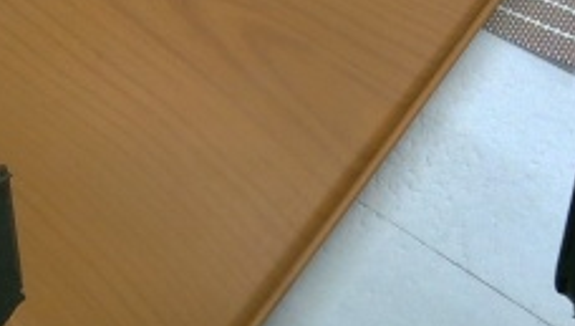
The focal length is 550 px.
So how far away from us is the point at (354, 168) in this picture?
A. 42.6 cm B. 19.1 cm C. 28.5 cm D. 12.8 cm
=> B
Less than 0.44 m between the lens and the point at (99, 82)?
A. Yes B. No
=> A
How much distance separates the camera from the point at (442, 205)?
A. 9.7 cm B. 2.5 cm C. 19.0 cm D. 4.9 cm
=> C
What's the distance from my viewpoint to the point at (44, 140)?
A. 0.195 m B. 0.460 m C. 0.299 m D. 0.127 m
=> A
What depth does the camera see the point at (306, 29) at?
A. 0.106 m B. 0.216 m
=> B
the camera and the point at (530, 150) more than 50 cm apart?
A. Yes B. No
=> B
